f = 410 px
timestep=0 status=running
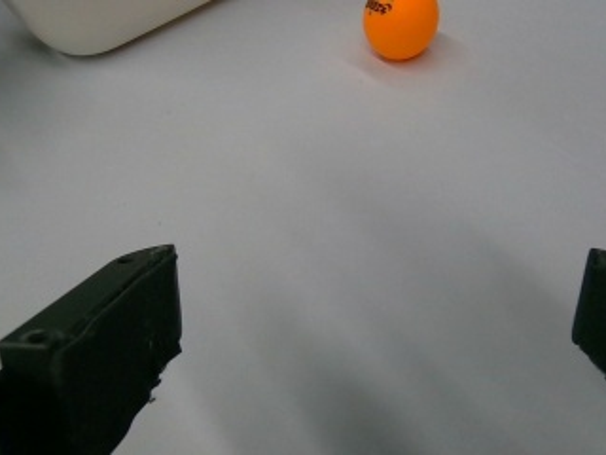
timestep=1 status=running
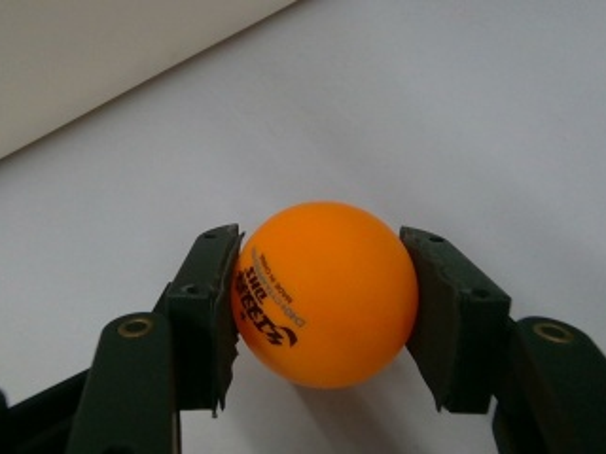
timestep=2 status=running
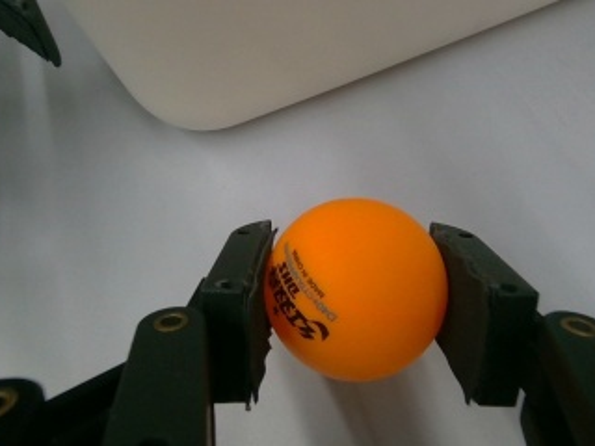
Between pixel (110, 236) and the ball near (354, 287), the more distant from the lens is pixel (110, 236).
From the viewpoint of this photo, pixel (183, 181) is 162 mm away.
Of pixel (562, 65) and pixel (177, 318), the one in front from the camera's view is pixel (177, 318).
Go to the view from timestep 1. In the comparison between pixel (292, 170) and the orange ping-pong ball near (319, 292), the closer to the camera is the orange ping-pong ball near (319, 292).
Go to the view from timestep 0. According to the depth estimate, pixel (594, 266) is 81 mm from the camera.
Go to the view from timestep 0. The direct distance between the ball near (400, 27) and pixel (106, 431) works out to 208 mm.
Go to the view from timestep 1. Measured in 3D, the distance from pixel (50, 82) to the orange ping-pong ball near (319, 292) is 131 mm.
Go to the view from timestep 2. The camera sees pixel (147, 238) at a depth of 153 mm.
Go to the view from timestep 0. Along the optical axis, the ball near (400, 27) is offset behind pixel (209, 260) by 30 mm.
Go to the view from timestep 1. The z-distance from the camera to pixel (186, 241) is 140 mm.
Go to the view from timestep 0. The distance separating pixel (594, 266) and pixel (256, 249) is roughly 121 mm.
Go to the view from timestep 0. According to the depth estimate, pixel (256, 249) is 172 mm from the camera.
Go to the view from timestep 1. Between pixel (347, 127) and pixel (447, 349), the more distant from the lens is pixel (347, 127).
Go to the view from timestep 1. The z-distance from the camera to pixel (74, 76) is 140 mm.
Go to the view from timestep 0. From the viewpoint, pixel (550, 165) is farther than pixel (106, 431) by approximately 115 mm.
